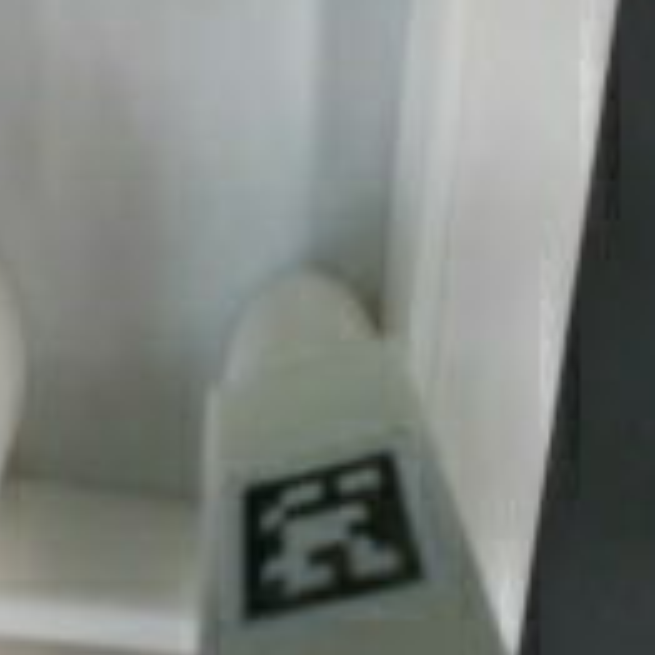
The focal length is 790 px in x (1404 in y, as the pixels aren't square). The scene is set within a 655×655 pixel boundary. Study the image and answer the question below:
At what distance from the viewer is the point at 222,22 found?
0.138m

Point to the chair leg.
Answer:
(342, 562)

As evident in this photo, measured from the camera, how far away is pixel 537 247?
12.4cm

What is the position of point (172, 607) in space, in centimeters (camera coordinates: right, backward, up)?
(-2.8, -13.9, -2.8)

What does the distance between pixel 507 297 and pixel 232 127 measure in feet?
0.168

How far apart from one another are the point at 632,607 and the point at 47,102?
132 mm

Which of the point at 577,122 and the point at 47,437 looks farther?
the point at 47,437

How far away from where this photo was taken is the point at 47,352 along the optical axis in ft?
0.473

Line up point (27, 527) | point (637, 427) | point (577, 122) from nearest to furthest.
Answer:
point (577, 122) < point (27, 527) < point (637, 427)

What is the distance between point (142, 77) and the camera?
0.454 ft

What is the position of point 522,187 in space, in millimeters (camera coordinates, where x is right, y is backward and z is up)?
(30, -122, 12)

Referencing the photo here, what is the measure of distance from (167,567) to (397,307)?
1.97 inches

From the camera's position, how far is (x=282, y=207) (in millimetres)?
145

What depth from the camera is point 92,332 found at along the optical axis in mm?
145

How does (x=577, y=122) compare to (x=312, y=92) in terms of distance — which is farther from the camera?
(x=312, y=92)

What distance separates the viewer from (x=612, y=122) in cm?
15.2

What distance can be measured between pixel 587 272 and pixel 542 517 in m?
0.030

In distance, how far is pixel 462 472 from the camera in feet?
0.426
